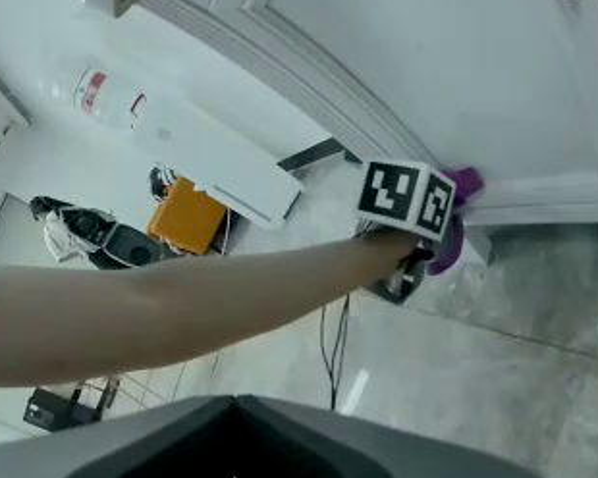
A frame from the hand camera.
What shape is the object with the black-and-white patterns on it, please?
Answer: A cube.
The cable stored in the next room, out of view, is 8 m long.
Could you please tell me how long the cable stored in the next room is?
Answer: The cable stored in the next room is 8 m long.
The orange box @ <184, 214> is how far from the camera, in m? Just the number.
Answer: 1.8
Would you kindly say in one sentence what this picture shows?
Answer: It shows a tilted view of a room in which someone's outstretched arm is at a marker-covered device near a white panelled surface.
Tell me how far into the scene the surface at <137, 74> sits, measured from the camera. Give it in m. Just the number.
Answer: 1.2
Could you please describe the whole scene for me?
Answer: A bare arm reaches across a pale room towards a device topped with a cube of black-and-white markers, next to something purple. The floor is a shiny grey, and a white panelled surface fills the upper right. On the left, a clear bottle with a red and white label, an orange box-like object and a dark scooter-like item can be seen at a tilt.
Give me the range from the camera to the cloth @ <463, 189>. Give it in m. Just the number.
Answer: 0.4
